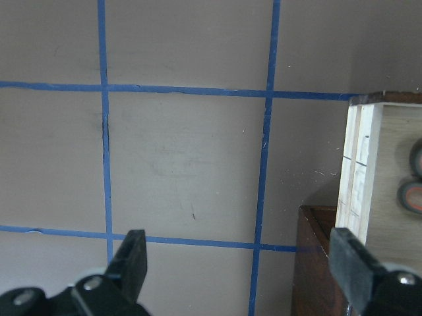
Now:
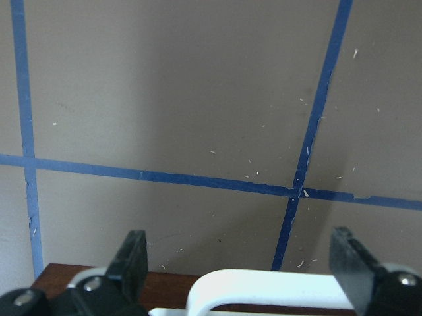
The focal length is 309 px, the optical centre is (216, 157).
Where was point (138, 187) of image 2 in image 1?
[337, 105]
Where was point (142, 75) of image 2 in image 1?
[345, 30]
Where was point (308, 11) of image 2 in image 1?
out of view
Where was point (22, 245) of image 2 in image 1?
[254, 155]
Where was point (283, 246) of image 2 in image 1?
out of view
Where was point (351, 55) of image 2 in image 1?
out of view
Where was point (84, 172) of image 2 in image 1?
[303, 97]
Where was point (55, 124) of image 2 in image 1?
[289, 66]
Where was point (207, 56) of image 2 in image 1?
[386, 15]
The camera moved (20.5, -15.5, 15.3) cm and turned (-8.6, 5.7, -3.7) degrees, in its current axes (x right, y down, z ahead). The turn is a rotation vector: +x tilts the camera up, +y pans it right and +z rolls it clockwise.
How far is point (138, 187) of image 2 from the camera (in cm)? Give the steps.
In image 1: (337, 105)
Lens distortion: small
Corrected for the turn = (337, 105) rotated by (8.6, -5.7, 3.7) degrees = (311, 65)
Shift in x = 311 - 138 = 173 px
Pixels from centre = 311 - 216 = 95 px
Depth = (focal length · move right - pixels from centre · move ahead) / shift = (309 · 20.5 - 95 · 15.3) / 173 = (6334.5 - 1453.5) / 173 = 4881 / 173 = 28.2 cm
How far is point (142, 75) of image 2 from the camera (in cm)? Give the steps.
In image 1: (345, 30)
Lens distortion: small
Corrected for the turn = (345, 30) rotated by (8.6, -5.7, 3.7) degrees = (328, -14)
Shift in x = 328 - 142 = 186 px
Pixels from centre = 328 - 216 = 112 px
Depth = (focal length · move right - pixels from centre · move ahead) / shift = (309 · 20.5 - 112 · 15.3) / 186 = (6334.5 - 1713.6) / 186 = 4620.9 / 186 = 24.8 cm
